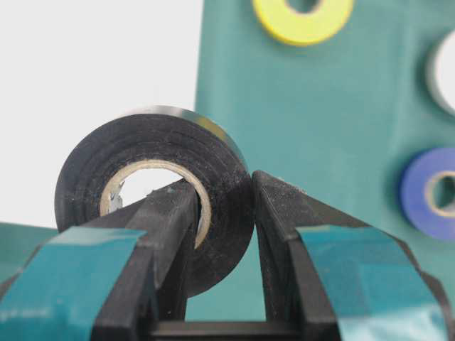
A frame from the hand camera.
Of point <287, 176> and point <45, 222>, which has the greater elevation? Point <45, 222>.
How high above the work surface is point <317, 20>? 0.017 metres.
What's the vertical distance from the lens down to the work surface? 0.382 metres.
